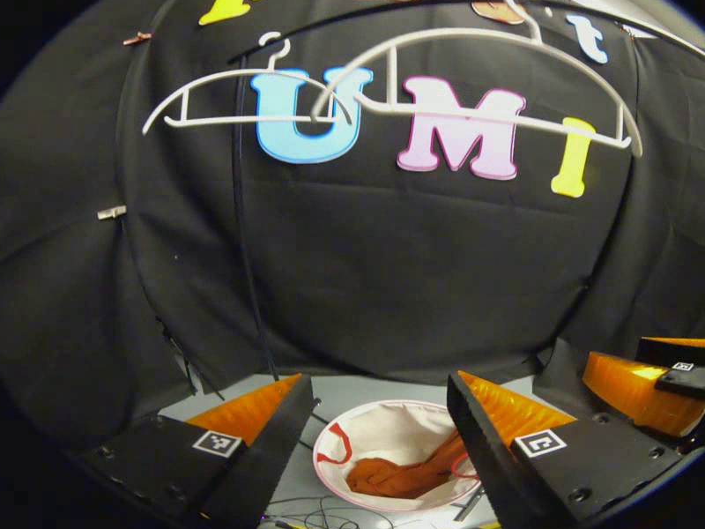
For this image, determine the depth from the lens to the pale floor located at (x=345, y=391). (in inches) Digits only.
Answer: 39.3
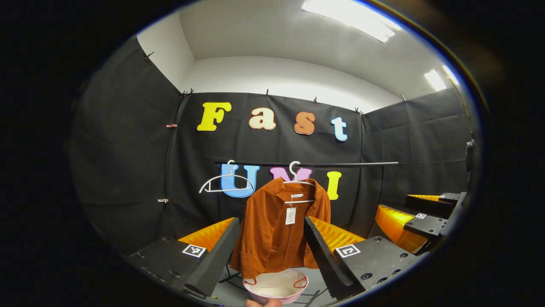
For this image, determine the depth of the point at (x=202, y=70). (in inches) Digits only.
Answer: 58.0
